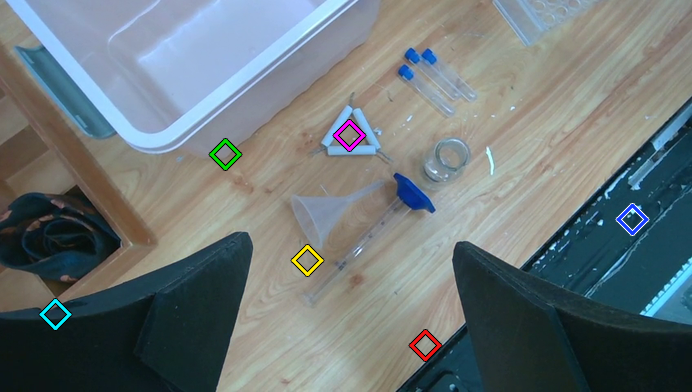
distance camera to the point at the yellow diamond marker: 39.3cm
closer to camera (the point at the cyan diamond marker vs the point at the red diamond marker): the point at the cyan diamond marker
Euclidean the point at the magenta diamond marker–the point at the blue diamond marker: 34.2cm
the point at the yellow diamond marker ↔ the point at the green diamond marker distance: 14.9cm
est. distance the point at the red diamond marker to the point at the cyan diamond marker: 37.4cm
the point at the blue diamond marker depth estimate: 40.4cm
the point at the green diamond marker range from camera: 39.4cm
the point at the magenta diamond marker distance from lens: 41.3cm
